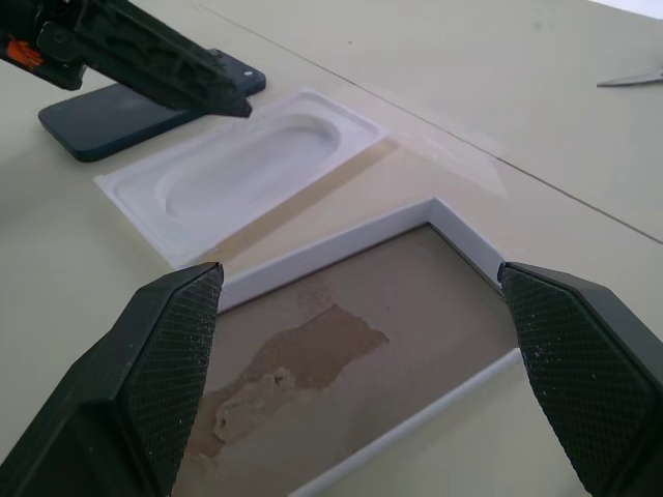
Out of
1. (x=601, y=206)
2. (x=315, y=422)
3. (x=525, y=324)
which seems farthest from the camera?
(x=601, y=206)

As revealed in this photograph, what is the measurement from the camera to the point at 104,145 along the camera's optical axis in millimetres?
284

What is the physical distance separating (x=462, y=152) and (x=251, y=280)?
190 millimetres

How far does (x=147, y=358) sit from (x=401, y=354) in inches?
5.79

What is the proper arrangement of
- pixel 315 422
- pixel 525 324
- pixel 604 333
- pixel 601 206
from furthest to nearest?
pixel 601 206 > pixel 315 422 > pixel 525 324 > pixel 604 333

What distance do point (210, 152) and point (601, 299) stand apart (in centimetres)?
26.0

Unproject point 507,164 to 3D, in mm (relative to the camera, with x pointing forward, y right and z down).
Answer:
(295, 131, -61)

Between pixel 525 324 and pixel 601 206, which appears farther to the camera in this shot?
pixel 601 206

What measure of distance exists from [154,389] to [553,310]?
0.239ft

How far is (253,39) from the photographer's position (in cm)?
43.0

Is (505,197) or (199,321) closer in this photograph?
(199,321)

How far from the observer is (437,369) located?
0.185m

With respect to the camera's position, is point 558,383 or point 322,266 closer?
point 558,383

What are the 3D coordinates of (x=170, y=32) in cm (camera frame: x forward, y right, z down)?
(18.1, -7.0, -9.6)

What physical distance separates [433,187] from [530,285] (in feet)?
0.642

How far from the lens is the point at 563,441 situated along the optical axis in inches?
2.92

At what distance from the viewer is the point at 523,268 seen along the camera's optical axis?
0.092 meters

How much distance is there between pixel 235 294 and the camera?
0.672ft

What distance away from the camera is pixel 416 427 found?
0.544 feet

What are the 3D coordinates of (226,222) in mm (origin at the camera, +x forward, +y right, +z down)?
(246, -60, -16)

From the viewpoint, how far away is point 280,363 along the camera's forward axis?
186mm

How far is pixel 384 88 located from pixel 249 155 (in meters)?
0.153

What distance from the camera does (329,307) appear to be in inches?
8.20
